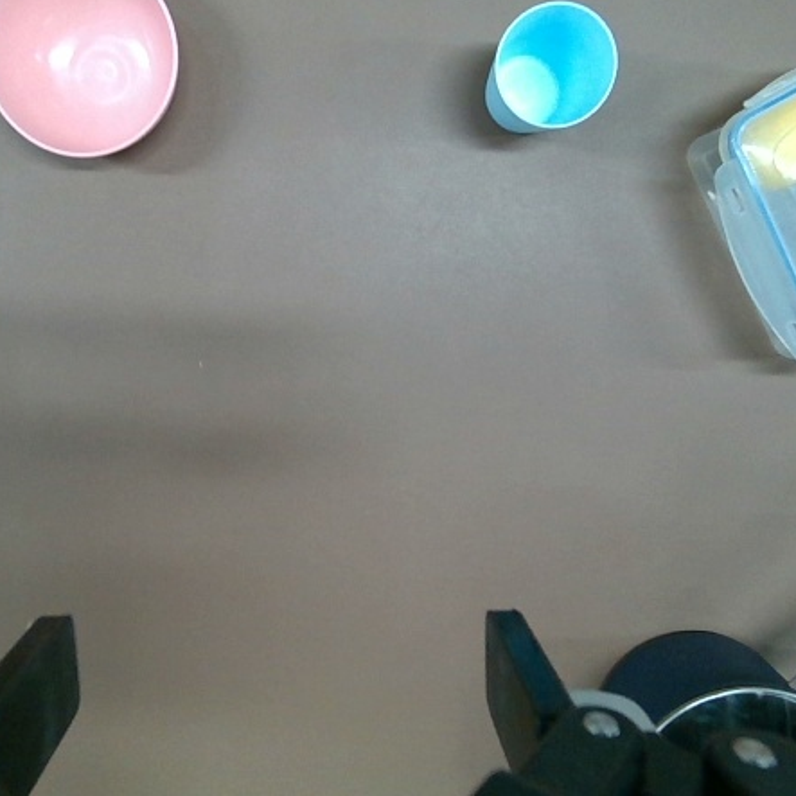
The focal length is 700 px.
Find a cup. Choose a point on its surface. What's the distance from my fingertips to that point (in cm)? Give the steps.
Where the fingertips would meet: at (283, 620), depth ≈ 16.4 cm
Cup: at (554, 63), depth ≈ 48.9 cm
Ahead = object depth - fingertip depth = 48.9 - 16.4 = 32.5 cm
Right of the fingertips ≈ 17.0 cm
Down from the fingertips ≈ -27.5 cm
Straight-line distance = √(ahead² + right² + down²) = √(32.5² + 17.0² + (-27.5)²) = 45.8 cm
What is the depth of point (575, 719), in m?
0.106
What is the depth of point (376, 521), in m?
0.566
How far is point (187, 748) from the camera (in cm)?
60.6
